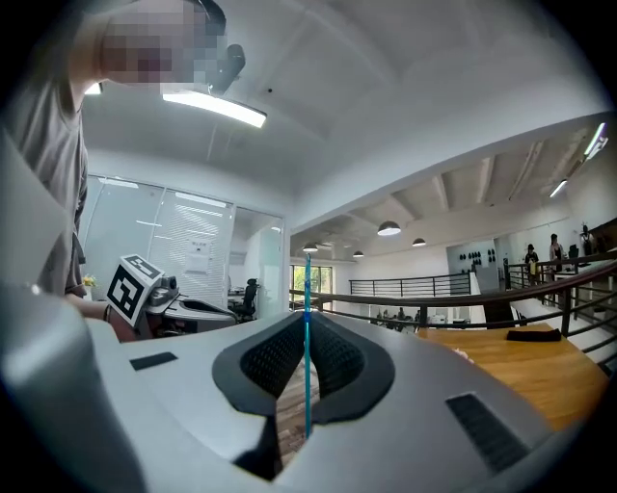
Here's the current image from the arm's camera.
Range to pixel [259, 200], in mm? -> 2529 millimetres
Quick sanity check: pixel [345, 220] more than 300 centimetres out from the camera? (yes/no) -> Yes
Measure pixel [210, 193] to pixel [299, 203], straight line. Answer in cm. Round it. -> 159 centimetres
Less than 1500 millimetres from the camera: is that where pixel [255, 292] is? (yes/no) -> No
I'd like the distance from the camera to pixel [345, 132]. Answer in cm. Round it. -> 200 centimetres
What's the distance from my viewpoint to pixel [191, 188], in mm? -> 1842 millimetres
